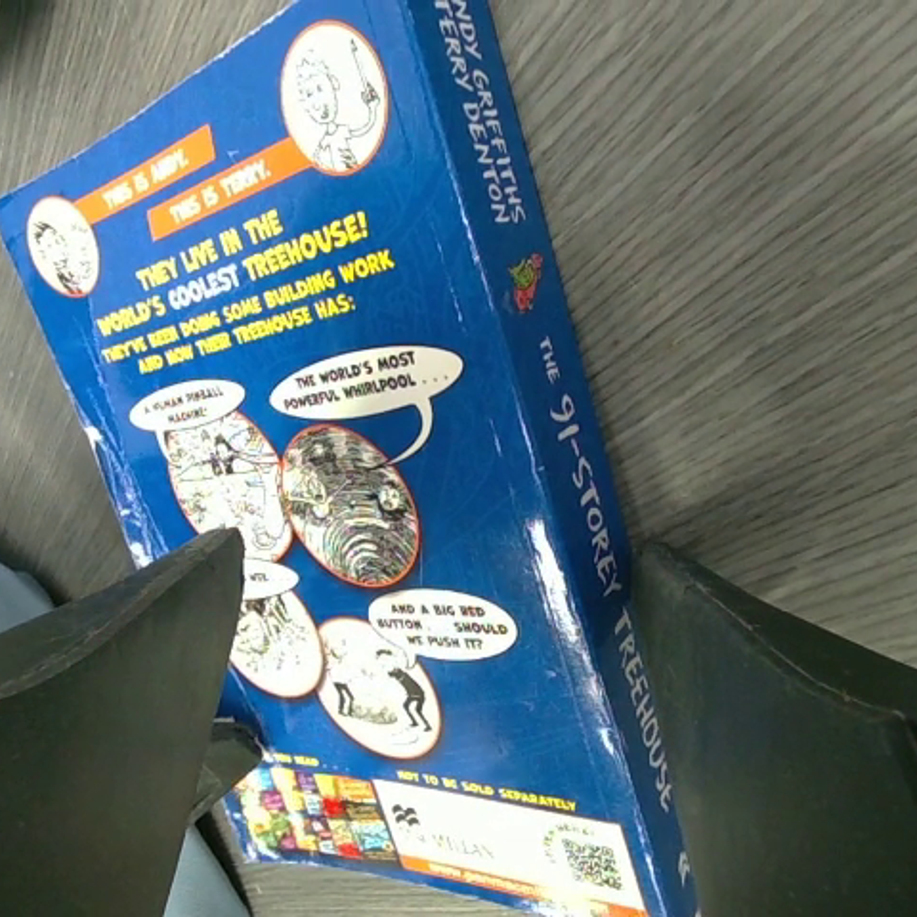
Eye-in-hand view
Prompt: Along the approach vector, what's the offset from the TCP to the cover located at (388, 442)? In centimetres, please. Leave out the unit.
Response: 1.0

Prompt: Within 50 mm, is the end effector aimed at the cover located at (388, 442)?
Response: yes

